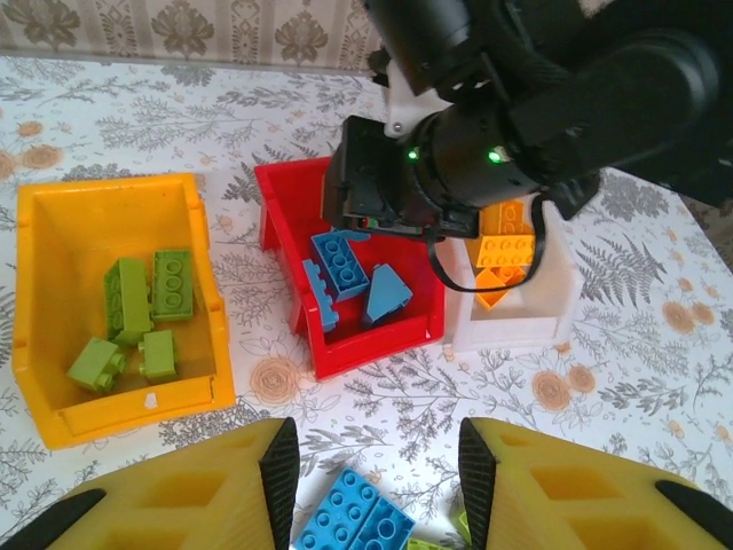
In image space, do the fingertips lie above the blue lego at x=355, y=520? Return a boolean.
true
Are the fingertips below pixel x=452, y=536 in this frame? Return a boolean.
false
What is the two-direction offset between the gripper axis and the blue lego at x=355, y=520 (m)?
left by 0.013 m; down by 0.221 m
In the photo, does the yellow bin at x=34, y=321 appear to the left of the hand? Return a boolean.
true
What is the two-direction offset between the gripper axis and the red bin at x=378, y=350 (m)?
right by 0.004 m; down by 0.143 m
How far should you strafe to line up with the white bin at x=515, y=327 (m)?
right by 0.129 m
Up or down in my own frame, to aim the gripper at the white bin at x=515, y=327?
down
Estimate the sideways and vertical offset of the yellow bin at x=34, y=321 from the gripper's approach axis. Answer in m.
left by 0.214 m; down by 0.076 m
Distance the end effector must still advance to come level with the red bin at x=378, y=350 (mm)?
234 mm
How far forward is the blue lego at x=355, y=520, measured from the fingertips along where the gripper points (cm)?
13.7 cm
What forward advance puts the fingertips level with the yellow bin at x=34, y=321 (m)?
0.168 m
